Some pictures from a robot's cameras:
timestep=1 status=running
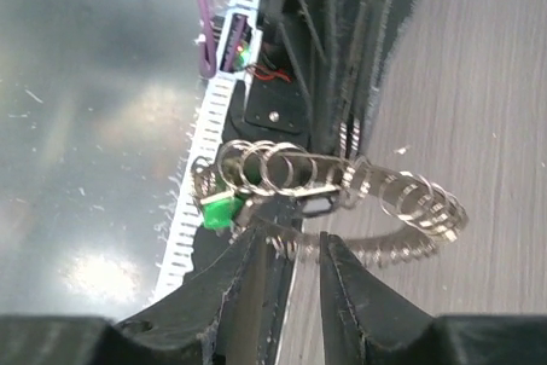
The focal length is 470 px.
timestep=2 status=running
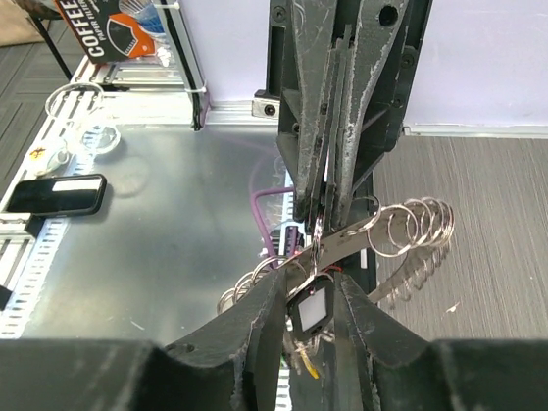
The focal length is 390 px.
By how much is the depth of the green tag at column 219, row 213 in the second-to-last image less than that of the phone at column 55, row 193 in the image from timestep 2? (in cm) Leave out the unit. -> 38.4
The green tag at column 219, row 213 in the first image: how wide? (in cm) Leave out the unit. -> 1.6
